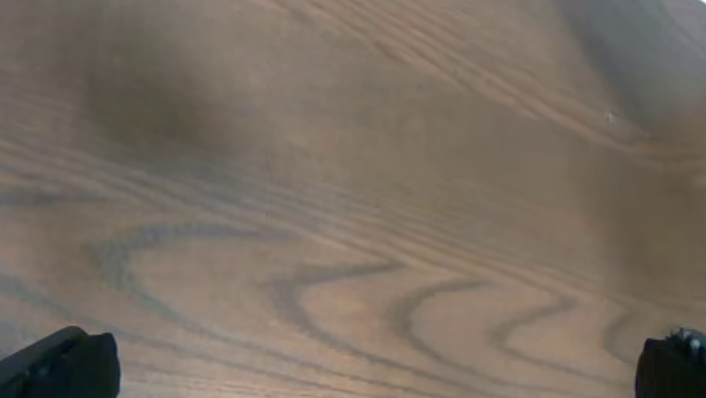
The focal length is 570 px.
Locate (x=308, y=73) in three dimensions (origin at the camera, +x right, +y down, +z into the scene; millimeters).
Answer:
(-34, -100, 451)

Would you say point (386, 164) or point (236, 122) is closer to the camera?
point (236, 122)

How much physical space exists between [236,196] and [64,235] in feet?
0.350

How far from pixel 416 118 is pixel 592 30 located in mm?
327

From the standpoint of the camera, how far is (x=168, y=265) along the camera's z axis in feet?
1.190

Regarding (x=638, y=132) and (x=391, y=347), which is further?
(x=638, y=132)

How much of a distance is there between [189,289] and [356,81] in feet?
0.706

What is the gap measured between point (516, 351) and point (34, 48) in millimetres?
419

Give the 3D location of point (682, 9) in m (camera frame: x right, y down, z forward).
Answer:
(0.496, -0.284, 0.814)

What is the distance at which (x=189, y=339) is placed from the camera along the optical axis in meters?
0.358

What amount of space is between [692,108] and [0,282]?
2.613 ft

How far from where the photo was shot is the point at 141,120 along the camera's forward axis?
37.7 cm

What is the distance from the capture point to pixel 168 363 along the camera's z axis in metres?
0.349

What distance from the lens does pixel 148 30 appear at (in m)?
0.395

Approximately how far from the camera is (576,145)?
1.961ft

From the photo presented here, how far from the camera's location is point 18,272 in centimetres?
32.3

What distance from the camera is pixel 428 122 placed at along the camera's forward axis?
19.72 inches

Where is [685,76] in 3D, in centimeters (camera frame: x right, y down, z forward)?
(46.5, -17.1, 76.2)

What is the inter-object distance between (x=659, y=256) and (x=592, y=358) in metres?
0.172

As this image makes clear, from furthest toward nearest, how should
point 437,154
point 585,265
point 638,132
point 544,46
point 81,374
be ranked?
1. point 638,132
2. point 544,46
3. point 585,265
4. point 437,154
5. point 81,374

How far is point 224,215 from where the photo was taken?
15.28 inches

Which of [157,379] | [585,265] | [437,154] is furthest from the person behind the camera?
[585,265]
